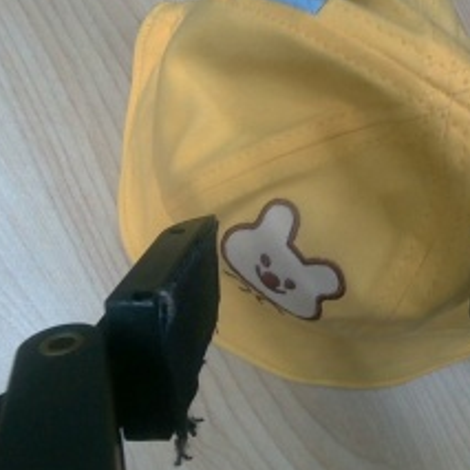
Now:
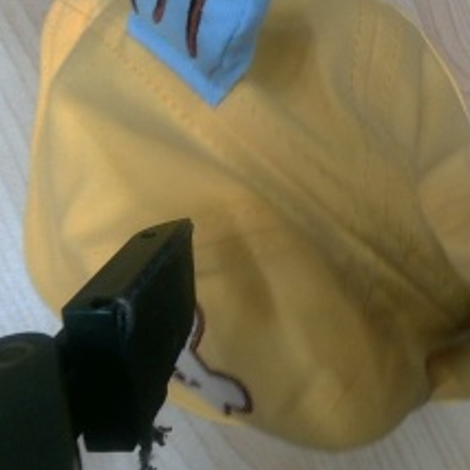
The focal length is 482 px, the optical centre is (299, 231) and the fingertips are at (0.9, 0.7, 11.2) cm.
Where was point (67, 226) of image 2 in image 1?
[176, 161]
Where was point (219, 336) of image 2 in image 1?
[313, 232]
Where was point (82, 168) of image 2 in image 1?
[191, 110]
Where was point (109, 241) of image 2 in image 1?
[213, 158]
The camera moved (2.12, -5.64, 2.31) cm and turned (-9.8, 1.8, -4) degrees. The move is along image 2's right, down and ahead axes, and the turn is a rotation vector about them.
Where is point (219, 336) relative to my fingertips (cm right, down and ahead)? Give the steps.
In image 1: (313, 232)
Lens distortion: small
Without the rotation = (313, 232) rotated by (9.8, -1.8, 4) degrees = (301, 149)
Shift in y = 149 - 336 = -187 px
Pixels from centre = 149 - 231 = -82 px
Depth = (focal length * move down - pixels from centre * move ahead) / shift = (482 * (-5.64) - (-82) * 2.31) / (-187) = (-2718.48 - (-189.42)) / (-187) = -2529.06 / (-187) = 13.5 cm
Right of the camera = (x - centre x) * depth / focal length = (219 - 299) * 13.5 / 482 = -2.2 cm
Down from the camera = (y - centre y) * depth / focal length = (336 - 231) * 13.5 / 482 = 2.9 cm
From the fingertips = (right, down, depth) - fingertips = (-2.2, 2.9, 13.5) - (0.9, 0.7, 11.2) = (-3.1, 2.2, 2.3) cm
Between the fingers? no
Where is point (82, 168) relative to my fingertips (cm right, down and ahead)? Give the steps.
In image 1: (191, 110)
Lens distortion: small
Without the rotation = (191, 110) rotated by (9.8, -1.8, 4) degrees = (180, 8)
Shift in y = 8 - 168 = -160 px
Pixels from centre = 8 - 231 = -223 px
Depth = (focal length * move down - pixels from centre * move ahead) / shift = (482 * (-5.64) - (-223) * 2.31) / (-160) = (-2718.48 - (-515.13)) / (-160) = -2203.35 / (-160) = 13.8 cm
Right of the camera = (x - centre x) * depth / focal length = (82 - 299) * 13.8 / 482 = -6.2 cm
Down from the camera = (y - centre y) * depth / focal length = (168 - 231) * 13.8 / 482 = -1.8 cm
From the fingertips = (right, down, depth) - fingertips = (-6.2, -1.8, 13.8) - (0.9, 0.7, 11.2) = (-7.1, -2.5, 2.6) cm
Between the fingers? no
